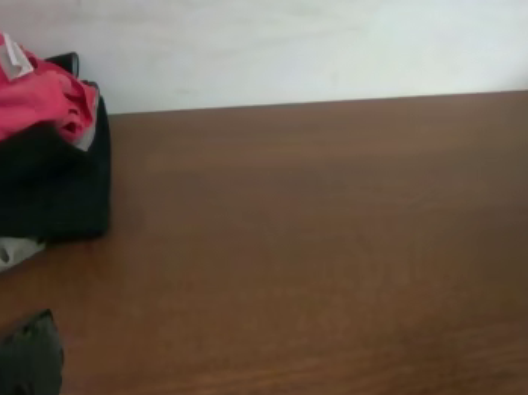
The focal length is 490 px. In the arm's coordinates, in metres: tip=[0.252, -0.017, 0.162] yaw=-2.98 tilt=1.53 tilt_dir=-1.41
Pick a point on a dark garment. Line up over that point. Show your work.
Dark garment: at (26, 189)
Spot straight below the gripper: below the picture
Error right in the picture ≈ -0.215 m
Error up in the picture ≈ 0.253 m
Picture right, in the arm's axes = (cos(yaw), sin(yaw)) = (cos(-2.98), sin(-2.98)) = (-0.987, -0.161)
Picture up, in the arm's axes = (-sin(yaw), cos(yaw)) = (0.161, -0.987)
Move = error right × picture right + error up × picture up = -0.215 × (-0.987, -0.161) + 0.253 × (0.161, -0.987) = (0.253, -0.215) m
Target = tip + move = (0.252, -0.017) + (0.253, -0.215) = (0.505, -0.232) m
Distance to move = √(0.253² + (-0.215)²) = 0.332 m
Already lined up (within 0.02 m)? 0.332 ≥ 0.02, so no
